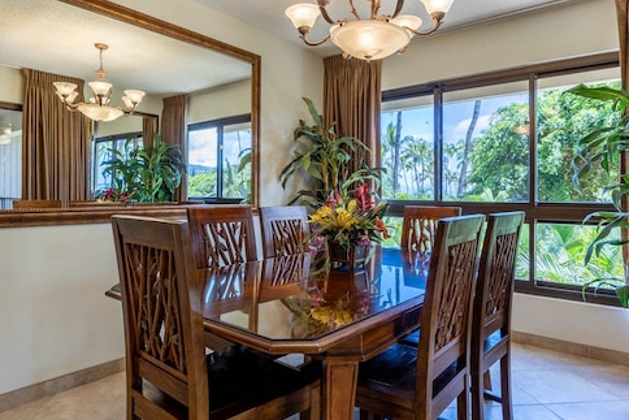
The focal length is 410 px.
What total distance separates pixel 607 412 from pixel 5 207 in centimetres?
344

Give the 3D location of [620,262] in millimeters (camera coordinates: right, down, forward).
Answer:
(2256, 376, 3139)

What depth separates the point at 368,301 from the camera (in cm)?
151

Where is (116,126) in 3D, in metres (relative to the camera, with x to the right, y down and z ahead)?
(-1.32, -0.56, 2.64)

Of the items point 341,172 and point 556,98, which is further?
point 341,172

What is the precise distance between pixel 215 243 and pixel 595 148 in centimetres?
253

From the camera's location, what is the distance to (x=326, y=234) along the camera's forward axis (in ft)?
6.75

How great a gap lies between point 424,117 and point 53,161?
3.12 meters

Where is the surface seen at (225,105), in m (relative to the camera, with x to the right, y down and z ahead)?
(-0.76, -0.88, 3.40)

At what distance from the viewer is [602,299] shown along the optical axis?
10.2 feet

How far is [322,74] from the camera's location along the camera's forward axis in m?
4.35

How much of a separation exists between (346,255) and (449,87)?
239cm

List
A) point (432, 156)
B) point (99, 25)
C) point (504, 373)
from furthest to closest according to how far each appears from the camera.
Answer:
point (432, 156)
point (99, 25)
point (504, 373)

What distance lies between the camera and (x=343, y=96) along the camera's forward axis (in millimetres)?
4167

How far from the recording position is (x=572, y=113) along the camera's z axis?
10.5 feet

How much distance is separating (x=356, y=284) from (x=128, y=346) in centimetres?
91

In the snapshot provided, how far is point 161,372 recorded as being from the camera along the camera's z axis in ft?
4.21

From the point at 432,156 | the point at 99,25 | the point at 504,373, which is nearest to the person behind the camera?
the point at 504,373

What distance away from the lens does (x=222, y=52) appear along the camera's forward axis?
3254 mm

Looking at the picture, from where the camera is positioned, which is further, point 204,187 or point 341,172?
point 341,172

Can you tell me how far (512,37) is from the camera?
10.9 ft

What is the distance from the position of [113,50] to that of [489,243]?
8.21ft

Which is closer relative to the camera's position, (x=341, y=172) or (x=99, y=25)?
(x=99, y=25)
